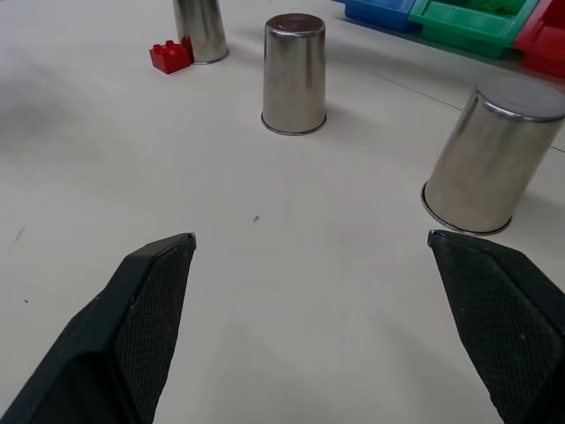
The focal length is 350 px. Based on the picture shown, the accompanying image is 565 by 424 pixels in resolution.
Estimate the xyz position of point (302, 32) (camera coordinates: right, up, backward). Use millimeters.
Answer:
(17, 126, -244)

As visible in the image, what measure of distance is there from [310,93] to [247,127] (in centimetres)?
6.4

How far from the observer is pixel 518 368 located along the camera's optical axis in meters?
0.065

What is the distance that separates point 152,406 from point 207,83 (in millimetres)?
341

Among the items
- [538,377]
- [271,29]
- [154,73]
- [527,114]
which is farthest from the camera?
[154,73]

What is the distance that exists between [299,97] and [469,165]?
0.441 feet

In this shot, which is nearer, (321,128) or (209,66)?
(321,128)

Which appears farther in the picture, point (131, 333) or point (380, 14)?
point (380, 14)

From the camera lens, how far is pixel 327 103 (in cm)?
33.0

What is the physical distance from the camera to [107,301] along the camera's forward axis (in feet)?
0.211

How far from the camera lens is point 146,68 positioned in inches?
15.12

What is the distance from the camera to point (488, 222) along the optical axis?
0.217 m

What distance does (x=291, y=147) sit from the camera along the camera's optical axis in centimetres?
28.6

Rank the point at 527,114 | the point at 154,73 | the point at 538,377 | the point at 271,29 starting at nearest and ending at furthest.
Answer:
the point at 538,377
the point at 527,114
the point at 271,29
the point at 154,73

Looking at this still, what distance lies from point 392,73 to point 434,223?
21.1 cm

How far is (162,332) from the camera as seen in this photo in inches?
2.97

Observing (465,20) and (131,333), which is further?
(465,20)

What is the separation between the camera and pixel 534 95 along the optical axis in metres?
0.181

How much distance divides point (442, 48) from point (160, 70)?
1.089ft

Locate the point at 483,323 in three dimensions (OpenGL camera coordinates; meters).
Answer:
(0.045, -0.025, -0.076)

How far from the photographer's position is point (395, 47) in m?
0.418

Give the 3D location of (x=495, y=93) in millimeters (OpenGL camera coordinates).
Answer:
(114, 62, -181)

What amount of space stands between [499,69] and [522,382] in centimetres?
41.2
